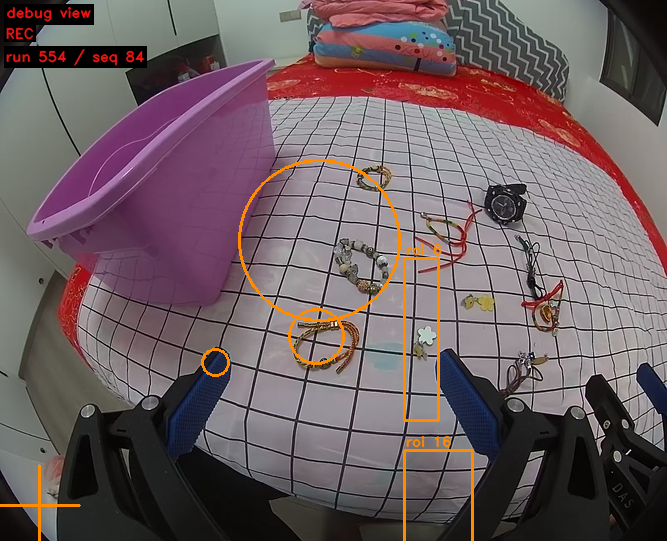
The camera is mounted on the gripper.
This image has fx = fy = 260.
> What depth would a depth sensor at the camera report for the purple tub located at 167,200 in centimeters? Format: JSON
{"estimate_cm": 15.1}
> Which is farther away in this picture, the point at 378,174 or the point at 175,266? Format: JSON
{"estimate": "point at 378,174"}
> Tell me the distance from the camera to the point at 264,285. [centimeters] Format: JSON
{"estimate_cm": 27.1}
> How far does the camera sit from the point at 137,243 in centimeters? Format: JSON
{"estimate_cm": 15.1}
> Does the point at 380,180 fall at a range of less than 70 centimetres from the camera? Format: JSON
{"estimate": true}
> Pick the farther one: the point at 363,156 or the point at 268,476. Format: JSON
{"estimate": "point at 363,156"}
